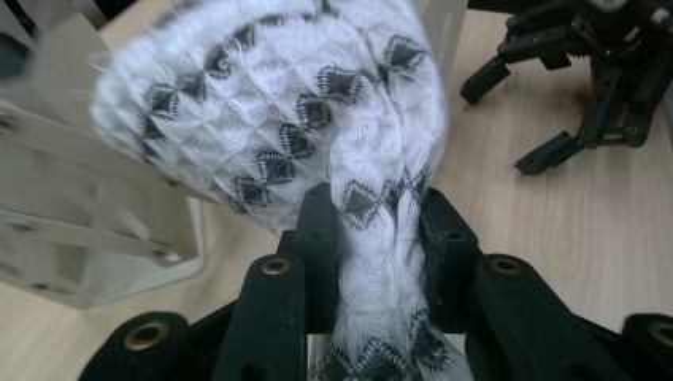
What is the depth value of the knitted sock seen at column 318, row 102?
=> Close to 9.3 centimeters.
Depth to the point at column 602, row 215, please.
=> The camera is 23.9 centimeters from the point at column 602, row 215.
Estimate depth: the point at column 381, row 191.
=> 8.7 centimeters, roughly.
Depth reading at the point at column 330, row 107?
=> Estimated at 9.3 centimeters.
